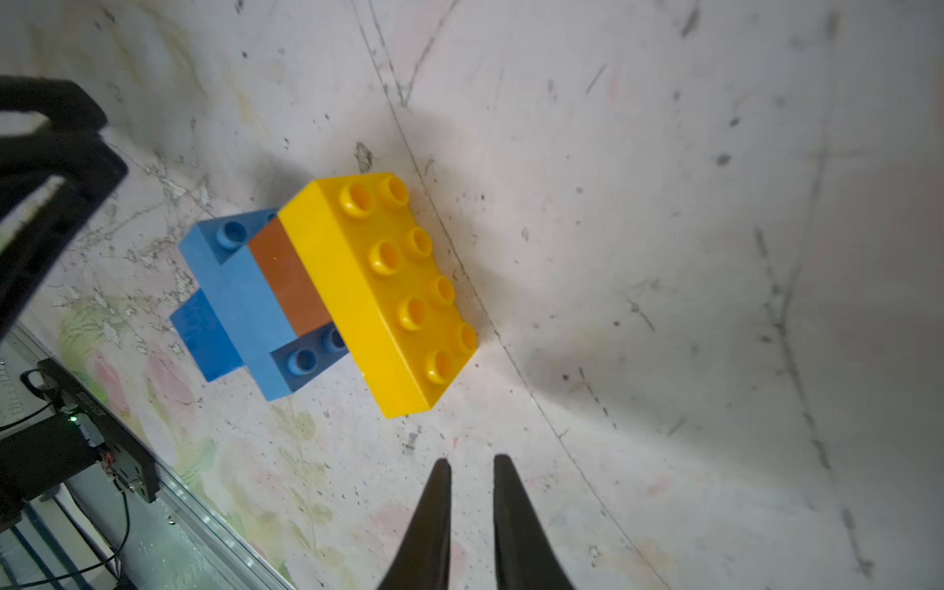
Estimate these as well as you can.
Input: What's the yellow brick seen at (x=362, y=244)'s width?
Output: 34 millimeters
